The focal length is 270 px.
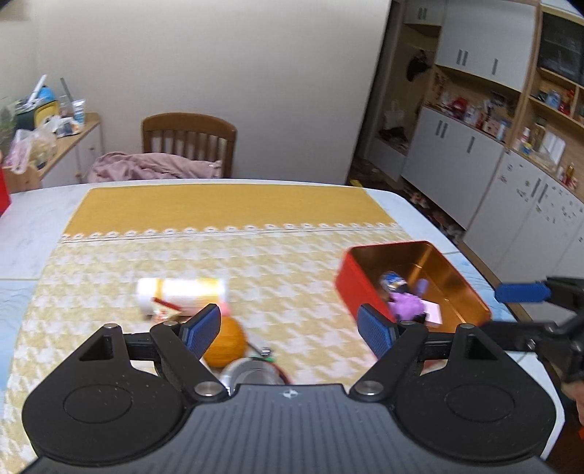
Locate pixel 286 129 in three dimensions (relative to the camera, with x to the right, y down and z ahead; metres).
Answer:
(-0.017, -0.553, 1.246)

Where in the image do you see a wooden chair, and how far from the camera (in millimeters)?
(190,142), 1089 millimeters

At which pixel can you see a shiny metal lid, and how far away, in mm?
[252,372], 232 mm

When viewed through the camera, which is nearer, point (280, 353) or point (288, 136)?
point (280, 353)

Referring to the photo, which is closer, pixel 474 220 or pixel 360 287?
pixel 360 287

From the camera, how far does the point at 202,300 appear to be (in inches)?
11.54

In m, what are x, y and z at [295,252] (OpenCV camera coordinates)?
(0.009, 0.014, 0.451)

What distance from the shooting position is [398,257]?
0.44 m

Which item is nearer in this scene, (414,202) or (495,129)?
(495,129)

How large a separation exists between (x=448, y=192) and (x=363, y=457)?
253.6 cm

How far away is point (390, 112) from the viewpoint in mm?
2793

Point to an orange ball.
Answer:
[226,343]

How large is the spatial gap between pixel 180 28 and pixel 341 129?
944 millimetres

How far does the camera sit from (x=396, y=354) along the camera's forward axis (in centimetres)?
7.6

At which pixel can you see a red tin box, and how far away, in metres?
[345,279], 0.373 metres

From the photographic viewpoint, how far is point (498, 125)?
161.7 cm

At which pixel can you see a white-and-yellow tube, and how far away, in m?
[183,292], 0.290 m

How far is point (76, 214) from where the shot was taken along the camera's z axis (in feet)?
1.37

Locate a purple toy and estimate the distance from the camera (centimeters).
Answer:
(405, 305), 32.1 centimeters

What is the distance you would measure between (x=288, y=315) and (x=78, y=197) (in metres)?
0.52

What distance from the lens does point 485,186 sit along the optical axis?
5.627ft

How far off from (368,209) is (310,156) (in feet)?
2.80

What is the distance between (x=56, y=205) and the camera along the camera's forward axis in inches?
16.98
